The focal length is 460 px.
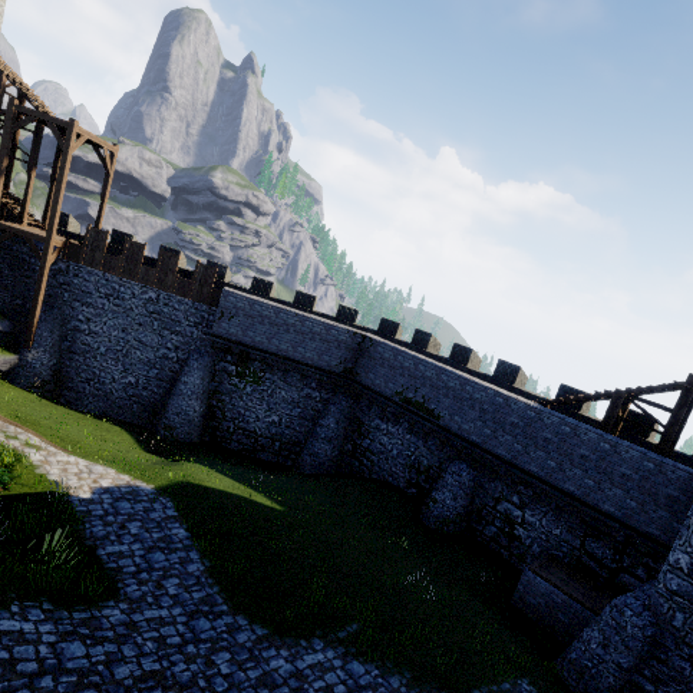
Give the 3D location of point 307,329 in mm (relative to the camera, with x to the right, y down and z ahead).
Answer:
(-2087, -844, 25677)

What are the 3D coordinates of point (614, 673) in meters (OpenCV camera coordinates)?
(7.51, 9.18, 11.88)

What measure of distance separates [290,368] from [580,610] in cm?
1797

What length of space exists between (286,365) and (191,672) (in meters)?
17.6

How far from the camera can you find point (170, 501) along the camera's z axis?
15.8 m

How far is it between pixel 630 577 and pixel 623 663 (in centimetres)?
438

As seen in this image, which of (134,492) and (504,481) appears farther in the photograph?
(504,481)

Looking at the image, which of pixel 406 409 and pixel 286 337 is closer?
pixel 406 409

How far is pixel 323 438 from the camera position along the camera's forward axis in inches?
999

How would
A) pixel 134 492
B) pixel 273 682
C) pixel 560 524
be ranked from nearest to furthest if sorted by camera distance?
pixel 273 682 → pixel 134 492 → pixel 560 524

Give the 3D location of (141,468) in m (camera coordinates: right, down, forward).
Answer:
(-8.02, 4.87, 18.28)

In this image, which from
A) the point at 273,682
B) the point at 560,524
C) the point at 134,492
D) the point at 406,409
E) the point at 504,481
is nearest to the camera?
the point at 273,682

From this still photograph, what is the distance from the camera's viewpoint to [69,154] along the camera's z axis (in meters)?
24.5

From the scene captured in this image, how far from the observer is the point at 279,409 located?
26784mm

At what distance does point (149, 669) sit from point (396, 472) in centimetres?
1561

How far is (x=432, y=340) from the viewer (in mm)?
27771

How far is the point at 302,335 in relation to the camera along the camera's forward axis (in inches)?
1013

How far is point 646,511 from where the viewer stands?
49.2 feet

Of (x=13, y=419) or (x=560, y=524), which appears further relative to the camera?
(x=13, y=419)

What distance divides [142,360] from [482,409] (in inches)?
747

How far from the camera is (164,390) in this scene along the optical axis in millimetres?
26945

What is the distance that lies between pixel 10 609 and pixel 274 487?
39.2 feet

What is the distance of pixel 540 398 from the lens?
22.1 metres
